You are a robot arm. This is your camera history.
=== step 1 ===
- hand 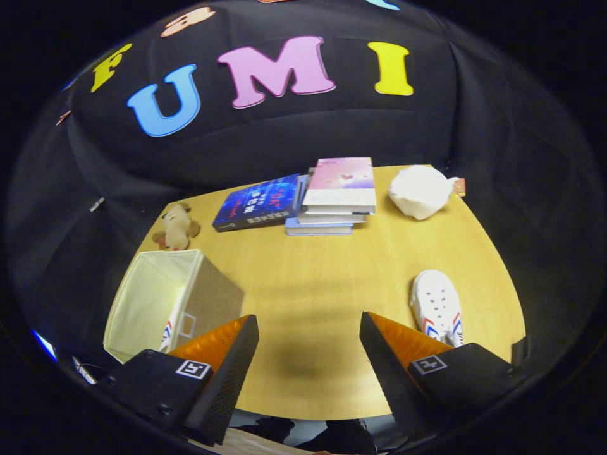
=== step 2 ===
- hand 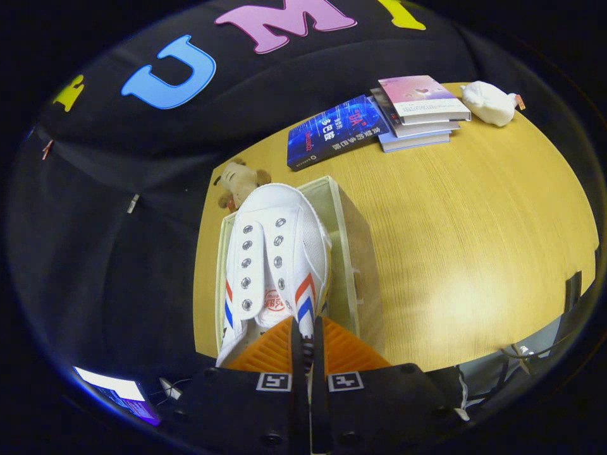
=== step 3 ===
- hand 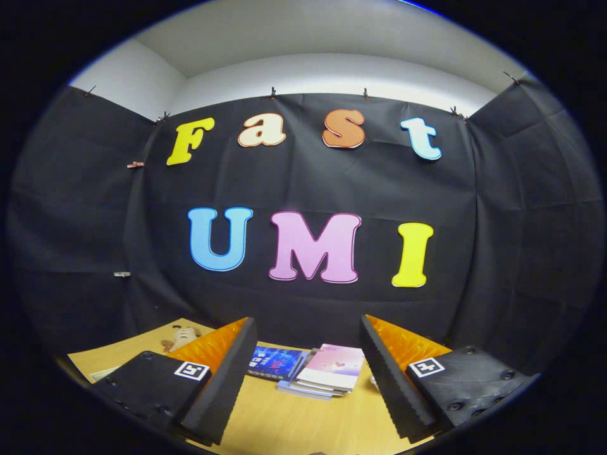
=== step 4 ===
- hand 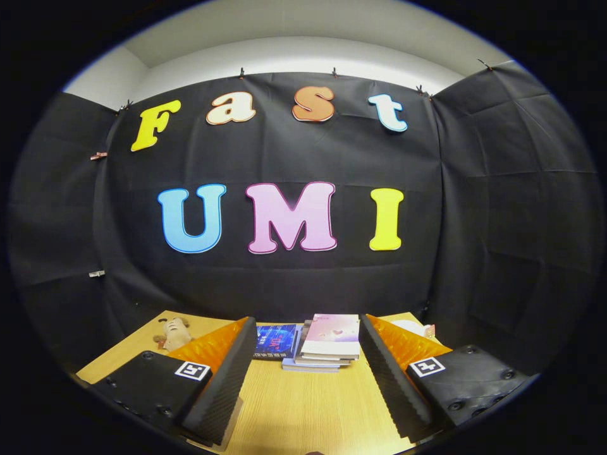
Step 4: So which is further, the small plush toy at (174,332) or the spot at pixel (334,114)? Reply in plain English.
For the small plush toy at (174,332) versus the spot at pixel (334,114), the deeper object is the spot at pixel (334,114).
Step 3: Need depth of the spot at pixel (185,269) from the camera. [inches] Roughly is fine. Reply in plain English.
Relative to the camera, the spot at pixel (185,269) sits at a depth of 36 in.
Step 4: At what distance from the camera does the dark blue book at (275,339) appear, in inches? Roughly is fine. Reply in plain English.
Relative to the camera, the dark blue book at (275,339) sits at a depth of 22 in.
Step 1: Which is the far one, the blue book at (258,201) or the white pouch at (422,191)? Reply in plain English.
Between the white pouch at (422,191) and the blue book at (258,201), the one that lies farther from the camera is the blue book.
